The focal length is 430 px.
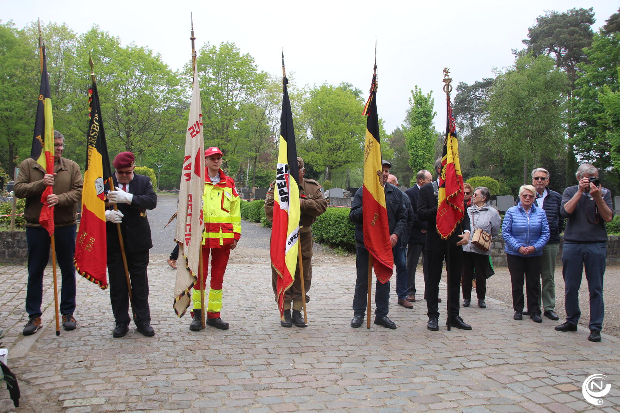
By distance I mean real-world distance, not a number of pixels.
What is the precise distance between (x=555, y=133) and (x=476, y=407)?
136 ft

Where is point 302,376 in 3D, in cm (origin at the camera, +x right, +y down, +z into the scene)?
(-7, 160, 409)

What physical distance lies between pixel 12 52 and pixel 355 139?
2965 cm

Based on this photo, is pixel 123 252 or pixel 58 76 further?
pixel 58 76

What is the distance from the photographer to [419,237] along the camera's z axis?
24.3 feet

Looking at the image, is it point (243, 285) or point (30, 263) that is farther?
point (243, 285)

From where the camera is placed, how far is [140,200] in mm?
5035

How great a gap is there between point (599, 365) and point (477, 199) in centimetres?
332

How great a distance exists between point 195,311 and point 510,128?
4078cm

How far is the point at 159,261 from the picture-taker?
10.4 meters

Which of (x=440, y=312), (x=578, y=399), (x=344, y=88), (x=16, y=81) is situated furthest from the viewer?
(x=344, y=88)

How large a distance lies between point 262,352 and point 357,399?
142 centimetres

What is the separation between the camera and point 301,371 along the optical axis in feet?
13.8

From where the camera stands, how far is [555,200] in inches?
262

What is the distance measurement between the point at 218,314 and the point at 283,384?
6.31ft

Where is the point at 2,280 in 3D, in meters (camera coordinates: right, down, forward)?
(-5.45, 1.31, 7.70)

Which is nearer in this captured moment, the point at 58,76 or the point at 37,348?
the point at 37,348

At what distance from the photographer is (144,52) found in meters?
35.1

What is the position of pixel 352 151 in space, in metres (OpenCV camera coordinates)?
(4.34, -5.64, 44.72)

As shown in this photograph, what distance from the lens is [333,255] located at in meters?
12.5

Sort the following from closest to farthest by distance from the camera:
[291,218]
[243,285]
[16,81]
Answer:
[291,218] → [243,285] → [16,81]

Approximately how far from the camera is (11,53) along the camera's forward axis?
31031mm

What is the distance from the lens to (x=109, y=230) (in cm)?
509
